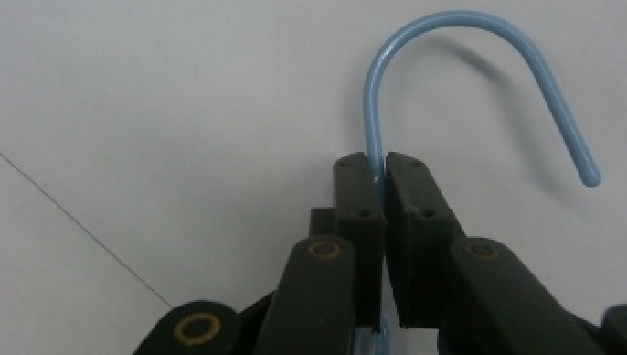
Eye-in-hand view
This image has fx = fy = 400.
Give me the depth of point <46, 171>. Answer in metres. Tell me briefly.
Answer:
The camera is 0.13 m from point <46, 171>.
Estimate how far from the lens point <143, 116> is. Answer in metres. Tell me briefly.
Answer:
Approximately 0.12 m.
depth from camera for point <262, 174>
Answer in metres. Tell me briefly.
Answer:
Maybe 0.12 m.
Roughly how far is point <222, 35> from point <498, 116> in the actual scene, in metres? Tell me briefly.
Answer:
About 0.09 m.
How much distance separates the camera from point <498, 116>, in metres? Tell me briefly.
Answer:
0.11 m or so.
